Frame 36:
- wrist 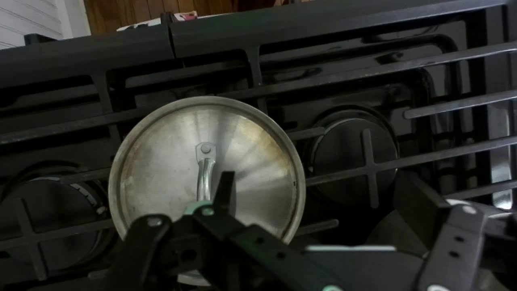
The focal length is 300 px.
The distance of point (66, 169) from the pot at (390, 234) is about 36.8 cm.
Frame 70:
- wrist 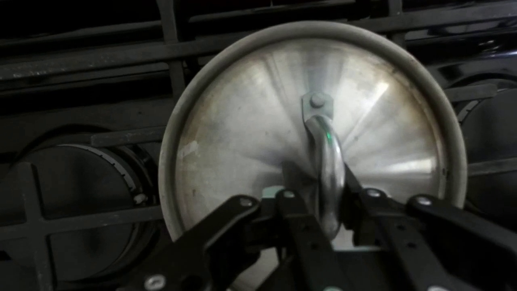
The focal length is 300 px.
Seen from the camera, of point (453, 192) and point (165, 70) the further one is point (165, 70).
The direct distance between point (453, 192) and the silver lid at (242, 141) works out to 13.9 cm.
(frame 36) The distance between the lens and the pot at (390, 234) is 31.2 cm.
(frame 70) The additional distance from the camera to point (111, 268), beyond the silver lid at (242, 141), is 5.4 cm.
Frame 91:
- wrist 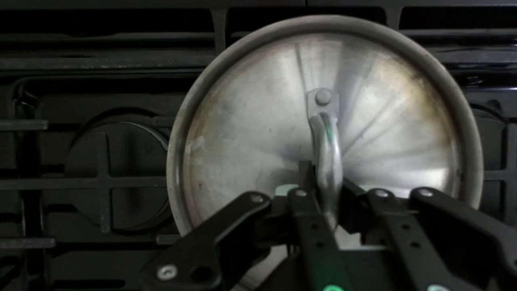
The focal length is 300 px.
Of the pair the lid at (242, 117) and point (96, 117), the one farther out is point (96, 117).
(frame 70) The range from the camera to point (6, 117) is 24.4 cm.
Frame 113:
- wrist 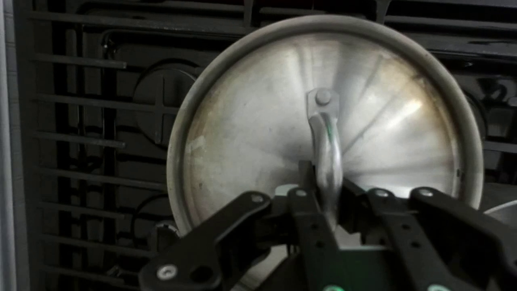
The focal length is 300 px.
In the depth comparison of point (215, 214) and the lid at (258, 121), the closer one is point (215, 214).
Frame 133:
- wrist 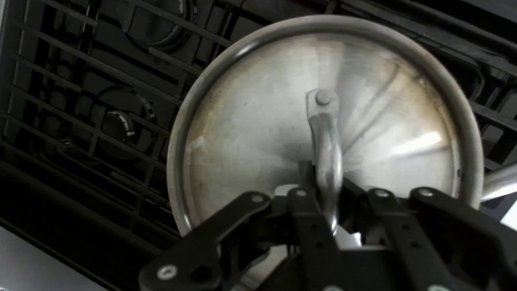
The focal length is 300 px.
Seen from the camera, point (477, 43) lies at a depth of 36.7 cm.
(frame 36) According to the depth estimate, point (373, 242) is 32.9 cm from the camera.
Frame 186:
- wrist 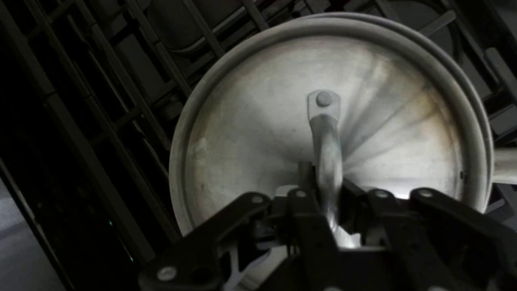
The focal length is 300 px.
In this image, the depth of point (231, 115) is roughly 19.2 cm.
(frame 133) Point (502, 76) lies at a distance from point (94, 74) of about 56.9 cm.
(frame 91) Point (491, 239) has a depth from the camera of 9.7 cm.
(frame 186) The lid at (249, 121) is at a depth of 18.8 cm.
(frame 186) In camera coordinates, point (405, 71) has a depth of 17.8 cm.
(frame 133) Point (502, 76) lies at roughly 36.8 cm from the camera.
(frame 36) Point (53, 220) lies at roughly 32.6 cm from the camera.
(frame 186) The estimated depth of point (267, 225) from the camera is 11.7 cm.
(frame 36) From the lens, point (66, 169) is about 34.2 cm away.
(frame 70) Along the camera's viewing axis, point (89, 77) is 23.4 cm out.
